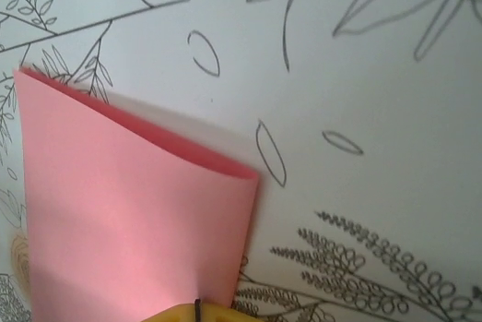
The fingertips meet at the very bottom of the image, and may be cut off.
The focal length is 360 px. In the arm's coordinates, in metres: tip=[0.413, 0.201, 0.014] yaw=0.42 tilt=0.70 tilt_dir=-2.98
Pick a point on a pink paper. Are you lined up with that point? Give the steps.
Pink paper: pixel (138, 212)
Where the gripper would land if it went straight down: (202, 316)
Error right in the picture ≈ -0.019 m
Error up in the picture ≈ 0.026 m
Picture right, in the arm's axes = (cos(yaw), sin(yaw)) = (cos(0.42), sin(0.42)) = (0.913, 0.408)
Picture up, in the arm's axes = (-sin(yaw), cos(yaw)) = (-0.408, 0.913)
Move = error right · picture right + error up · picture up = -0.019 · (0.913, 0.408) + 0.026 · (-0.408, 0.913) = (-0.028, 0.016) m
Goal = tip + move = (0.413, 0.201) + (-0.028, 0.016) = (0.385, 0.217) m
Distance to move = √((-0.028)² + 0.016²) = 0.032 m
Lined up (within 0.02 m)? 0.032 ≥ 0.02, so no
